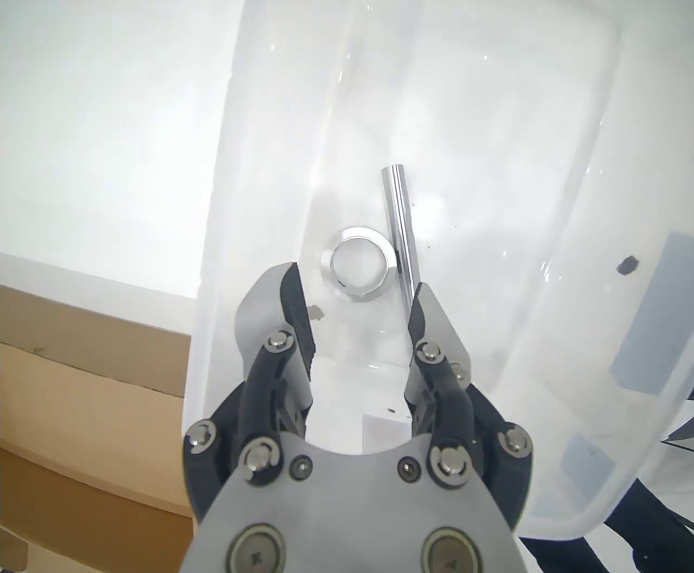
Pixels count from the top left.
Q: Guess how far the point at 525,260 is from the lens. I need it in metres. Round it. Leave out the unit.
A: 0.18
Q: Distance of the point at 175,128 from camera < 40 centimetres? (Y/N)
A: Y.
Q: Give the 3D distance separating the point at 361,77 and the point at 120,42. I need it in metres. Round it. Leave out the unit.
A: 0.16
